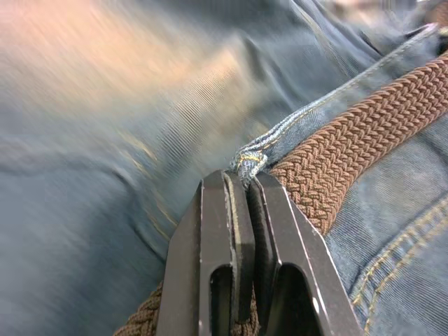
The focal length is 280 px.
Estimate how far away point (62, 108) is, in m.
0.111
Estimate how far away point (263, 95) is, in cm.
14.6
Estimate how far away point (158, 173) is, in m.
0.106
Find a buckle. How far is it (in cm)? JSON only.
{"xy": [235, 241], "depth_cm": 6.2}
